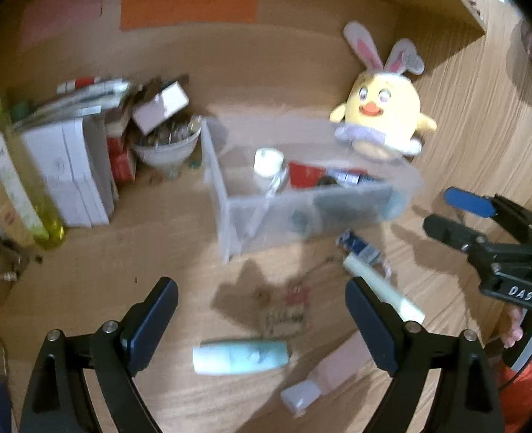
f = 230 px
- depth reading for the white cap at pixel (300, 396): 11.9 centimeters
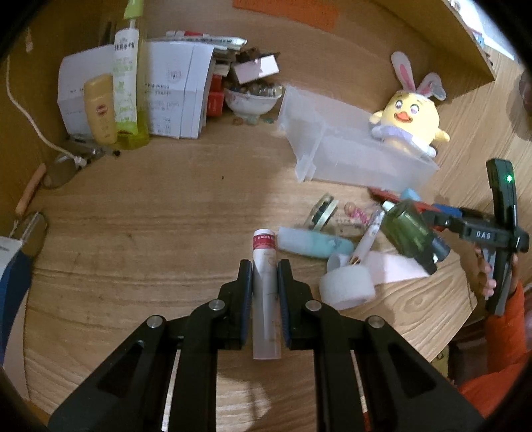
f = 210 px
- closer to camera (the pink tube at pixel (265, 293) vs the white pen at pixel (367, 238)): the pink tube
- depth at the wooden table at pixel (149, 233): 15.2 centimeters
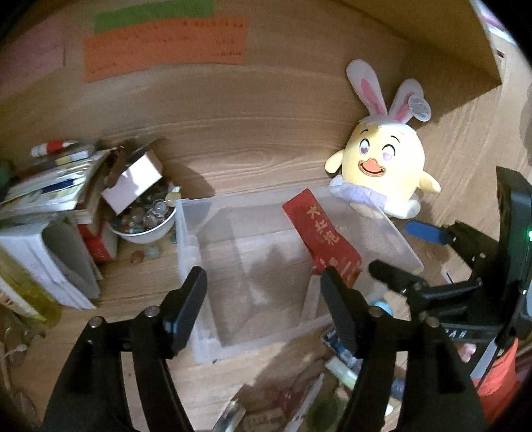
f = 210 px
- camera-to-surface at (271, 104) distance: 27.7 centimeters
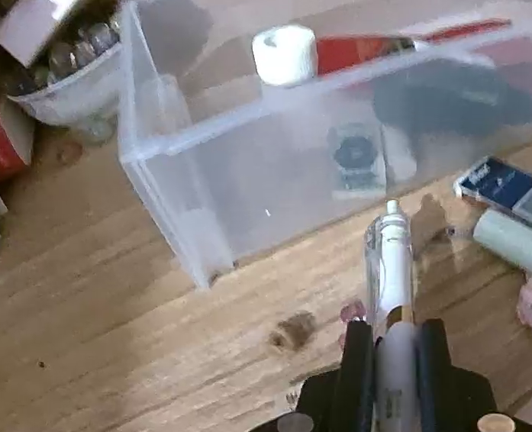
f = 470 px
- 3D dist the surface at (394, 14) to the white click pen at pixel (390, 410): 29.1 centimeters
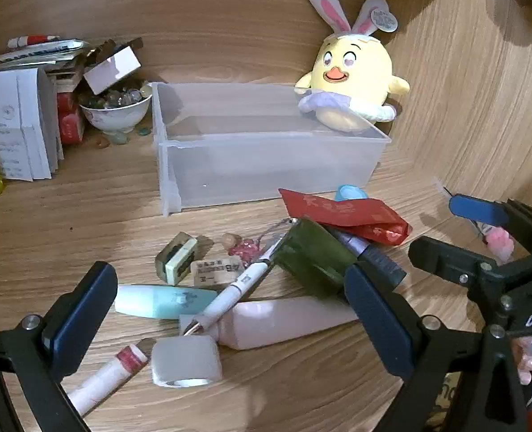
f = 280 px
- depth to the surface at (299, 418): 14.0 centimeters
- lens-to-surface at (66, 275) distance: 17.3 centimeters
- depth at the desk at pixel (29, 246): 17.7 centimeters
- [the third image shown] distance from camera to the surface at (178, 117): 23.7 centimeters
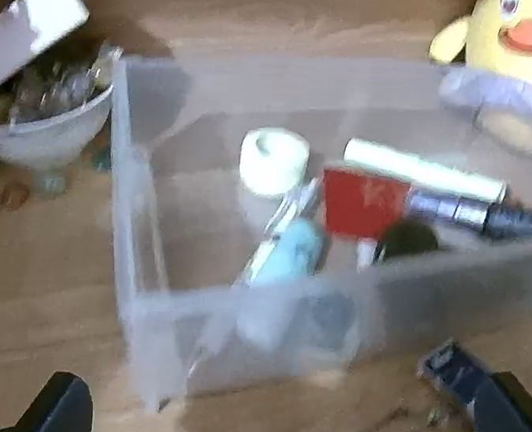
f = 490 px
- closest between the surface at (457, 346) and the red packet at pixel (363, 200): the surface at (457, 346)
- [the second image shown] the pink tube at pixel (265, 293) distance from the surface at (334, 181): 19.7 centimeters
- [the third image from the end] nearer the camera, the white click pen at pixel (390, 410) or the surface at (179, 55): the white click pen at pixel (390, 410)
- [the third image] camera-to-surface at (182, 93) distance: 21.7 centimeters
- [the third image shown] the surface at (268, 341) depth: 13.0 centimeters
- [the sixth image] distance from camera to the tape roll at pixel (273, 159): 27.1 centimeters
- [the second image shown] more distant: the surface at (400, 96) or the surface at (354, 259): the surface at (400, 96)
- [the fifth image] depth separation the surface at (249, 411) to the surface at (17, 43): 6.4 centimeters
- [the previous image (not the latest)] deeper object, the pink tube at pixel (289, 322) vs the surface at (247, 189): the surface at (247, 189)
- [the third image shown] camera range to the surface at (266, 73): 23.9 centimeters
